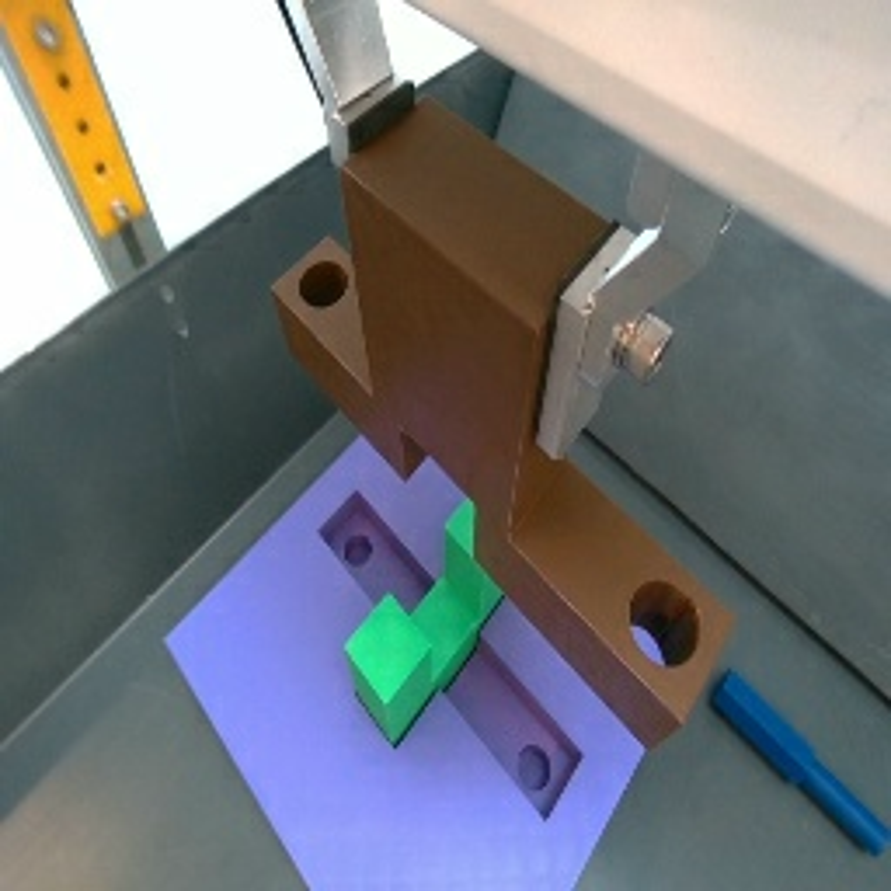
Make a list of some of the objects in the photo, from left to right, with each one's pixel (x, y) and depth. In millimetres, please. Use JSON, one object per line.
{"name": "purple base plate", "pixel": [262, 652], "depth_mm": 312}
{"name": "green block", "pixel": [391, 659], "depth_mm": 256}
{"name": "green block", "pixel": [450, 631], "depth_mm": 309}

